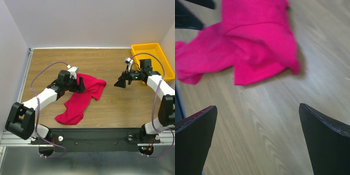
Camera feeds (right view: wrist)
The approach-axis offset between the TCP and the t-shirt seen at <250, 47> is 16 cm.
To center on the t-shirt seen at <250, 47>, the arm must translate left.
